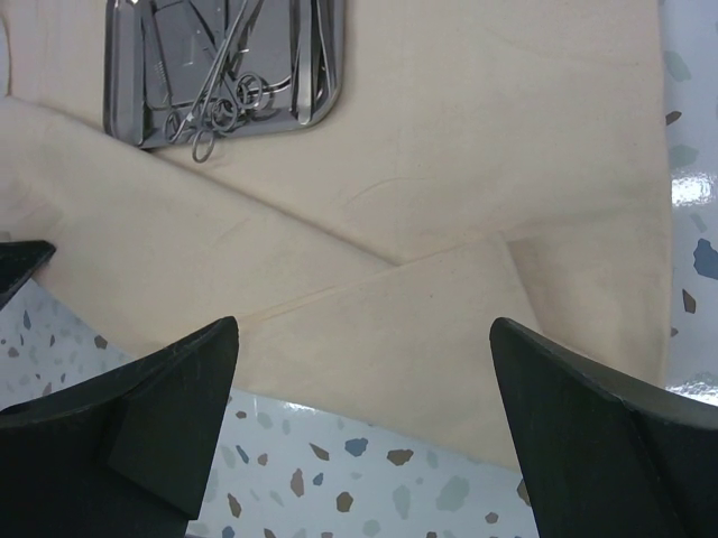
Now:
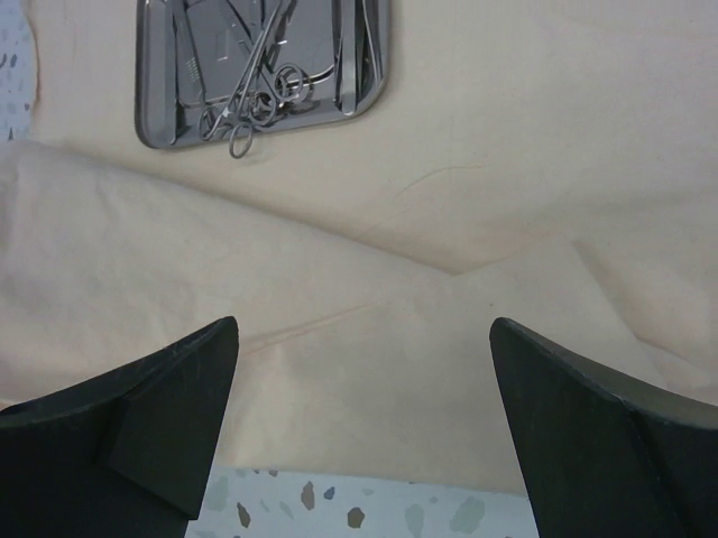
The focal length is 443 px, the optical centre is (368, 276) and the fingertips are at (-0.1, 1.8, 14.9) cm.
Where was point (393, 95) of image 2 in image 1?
[345, 108]
